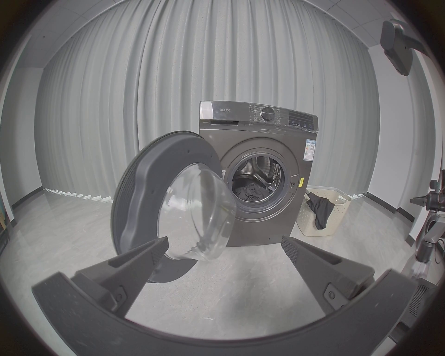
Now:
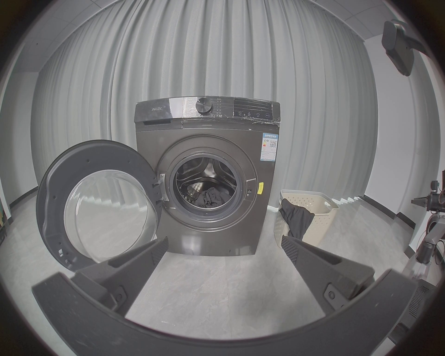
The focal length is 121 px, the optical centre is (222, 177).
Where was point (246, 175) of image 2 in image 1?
[292, 171]
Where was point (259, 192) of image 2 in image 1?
[299, 186]
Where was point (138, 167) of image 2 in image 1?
[214, 162]
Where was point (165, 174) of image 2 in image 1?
[225, 170]
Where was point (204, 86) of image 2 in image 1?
[235, 90]
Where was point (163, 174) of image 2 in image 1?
[223, 170]
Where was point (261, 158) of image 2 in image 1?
[304, 159]
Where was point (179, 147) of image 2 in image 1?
[242, 146]
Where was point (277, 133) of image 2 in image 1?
[315, 139]
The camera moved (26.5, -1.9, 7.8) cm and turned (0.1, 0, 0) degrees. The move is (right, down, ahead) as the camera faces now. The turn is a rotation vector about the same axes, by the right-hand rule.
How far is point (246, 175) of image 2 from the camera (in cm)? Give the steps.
Same point in image 1: (292, 171)
Lens distortion: too large to triangulate
Estimated depth ≈ 50.4 cm
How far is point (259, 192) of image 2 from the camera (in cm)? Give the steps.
Same point in image 1: (299, 186)
Lens distortion: too large to triangulate
Estimated depth ≈ 52.1 cm
